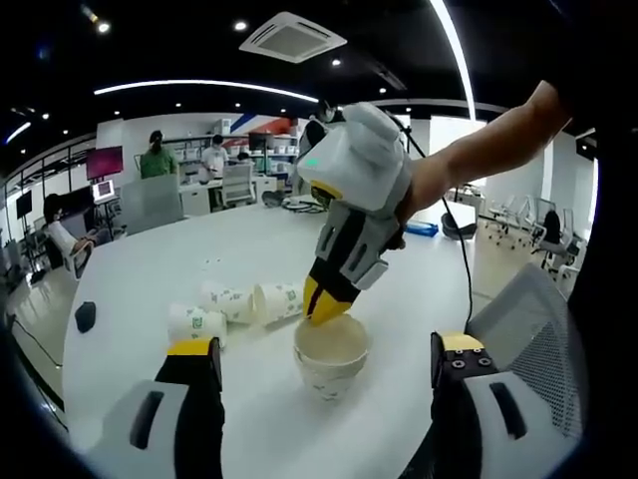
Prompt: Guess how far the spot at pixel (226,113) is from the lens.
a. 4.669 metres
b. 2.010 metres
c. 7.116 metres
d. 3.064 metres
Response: a

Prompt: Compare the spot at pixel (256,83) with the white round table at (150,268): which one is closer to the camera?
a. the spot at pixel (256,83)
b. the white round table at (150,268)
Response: b

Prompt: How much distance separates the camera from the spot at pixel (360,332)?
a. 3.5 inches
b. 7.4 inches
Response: b

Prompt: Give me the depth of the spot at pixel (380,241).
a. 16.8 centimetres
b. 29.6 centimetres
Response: a

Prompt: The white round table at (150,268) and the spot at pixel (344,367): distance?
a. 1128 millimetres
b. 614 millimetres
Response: b

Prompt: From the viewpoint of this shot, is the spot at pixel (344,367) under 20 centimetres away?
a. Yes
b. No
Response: a

